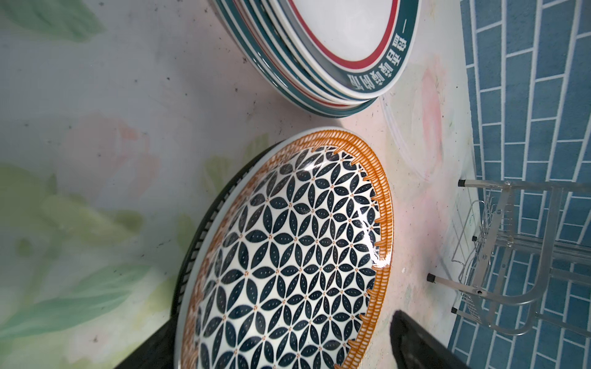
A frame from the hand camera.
the depth at the plate seen at 286,300? Measure in inches. Answer in a sentence.
=> I'd estimate 6.5 inches.
